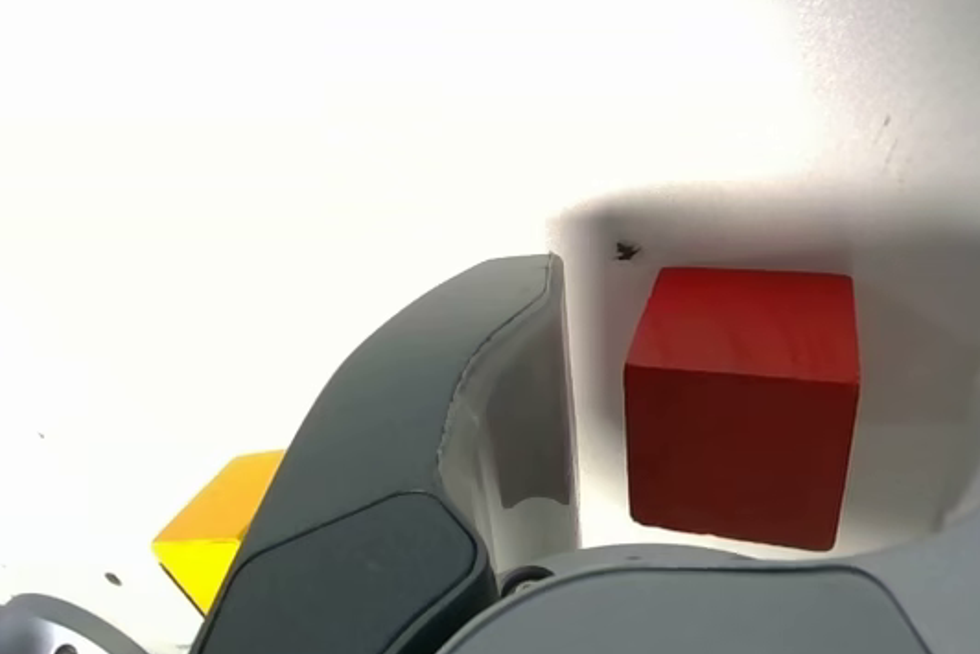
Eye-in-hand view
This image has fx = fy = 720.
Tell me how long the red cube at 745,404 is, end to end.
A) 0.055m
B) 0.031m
A)
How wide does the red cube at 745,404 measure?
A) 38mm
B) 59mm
A)
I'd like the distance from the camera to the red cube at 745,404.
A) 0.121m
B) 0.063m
A)
